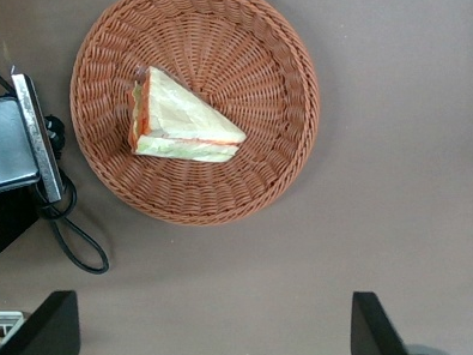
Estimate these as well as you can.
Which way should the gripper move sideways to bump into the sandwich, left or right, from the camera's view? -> Left.
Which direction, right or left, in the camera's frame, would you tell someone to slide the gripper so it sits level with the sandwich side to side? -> Left.
